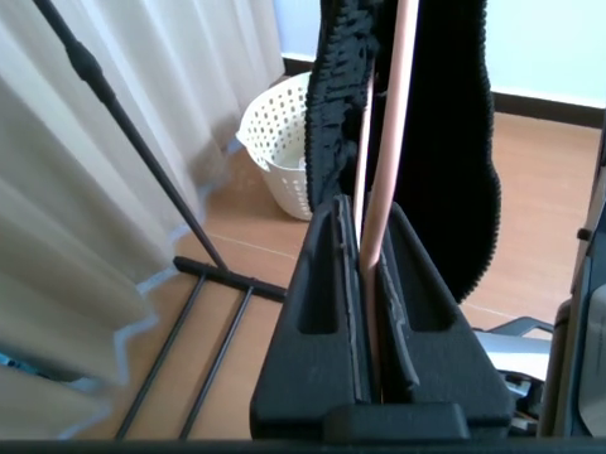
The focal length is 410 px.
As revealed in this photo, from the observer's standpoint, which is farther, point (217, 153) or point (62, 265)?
point (217, 153)

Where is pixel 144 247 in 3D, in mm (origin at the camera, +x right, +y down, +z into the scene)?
(-452, 60, 1199)

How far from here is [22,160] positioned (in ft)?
2.629

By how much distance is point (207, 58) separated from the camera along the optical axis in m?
1.197

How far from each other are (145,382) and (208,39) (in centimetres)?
98.0

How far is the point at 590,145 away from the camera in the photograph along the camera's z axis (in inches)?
52.62

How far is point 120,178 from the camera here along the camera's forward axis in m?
1.046

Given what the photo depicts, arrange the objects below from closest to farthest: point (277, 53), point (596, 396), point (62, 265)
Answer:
point (596, 396), point (62, 265), point (277, 53)

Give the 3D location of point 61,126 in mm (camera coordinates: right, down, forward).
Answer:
(-486, -203, 847)

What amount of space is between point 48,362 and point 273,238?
678mm

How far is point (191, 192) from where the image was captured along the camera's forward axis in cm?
134.6

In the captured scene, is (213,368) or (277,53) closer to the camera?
(213,368)

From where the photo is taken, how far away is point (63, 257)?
0.927m

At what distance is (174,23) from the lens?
1024mm

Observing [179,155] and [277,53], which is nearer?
[179,155]

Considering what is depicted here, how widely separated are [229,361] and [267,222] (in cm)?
46.5

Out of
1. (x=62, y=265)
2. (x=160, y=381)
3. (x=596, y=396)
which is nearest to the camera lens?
(x=596, y=396)

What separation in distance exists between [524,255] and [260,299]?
79.3cm

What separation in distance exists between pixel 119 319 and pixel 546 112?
1538mm

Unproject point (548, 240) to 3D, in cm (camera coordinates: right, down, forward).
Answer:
(73.8, 4.0, 118.1)

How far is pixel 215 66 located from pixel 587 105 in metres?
1.227

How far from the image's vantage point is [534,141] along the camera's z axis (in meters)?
1.384

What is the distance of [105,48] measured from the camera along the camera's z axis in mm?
863
